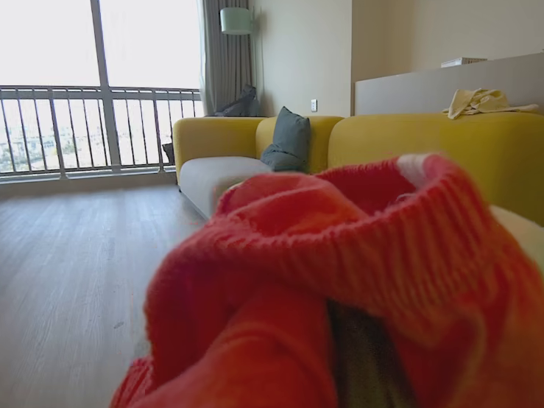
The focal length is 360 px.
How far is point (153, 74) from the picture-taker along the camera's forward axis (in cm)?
344.3

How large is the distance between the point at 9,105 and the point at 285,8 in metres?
2.351

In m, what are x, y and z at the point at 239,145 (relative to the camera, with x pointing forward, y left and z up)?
(2.729, 0.231, 0.433)

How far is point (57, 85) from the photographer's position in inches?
127.21

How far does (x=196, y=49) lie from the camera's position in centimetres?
350.2

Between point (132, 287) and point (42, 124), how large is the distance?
2.438 m

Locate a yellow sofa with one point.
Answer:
[439,146]

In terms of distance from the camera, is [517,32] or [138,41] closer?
[517,32]

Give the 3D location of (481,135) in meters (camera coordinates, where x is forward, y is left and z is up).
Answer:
(0.988, -0.611, 0.200)

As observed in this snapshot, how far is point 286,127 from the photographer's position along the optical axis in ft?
6.541

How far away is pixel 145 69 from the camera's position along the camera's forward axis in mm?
3417

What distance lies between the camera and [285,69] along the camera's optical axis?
2825 mm

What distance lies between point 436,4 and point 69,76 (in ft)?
9.736

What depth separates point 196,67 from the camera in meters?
3.537

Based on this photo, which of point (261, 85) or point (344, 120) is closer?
point (344, 120)

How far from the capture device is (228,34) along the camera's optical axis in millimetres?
3361

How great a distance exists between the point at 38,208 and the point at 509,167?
2.964 meters

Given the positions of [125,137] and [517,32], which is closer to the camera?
[517,32]
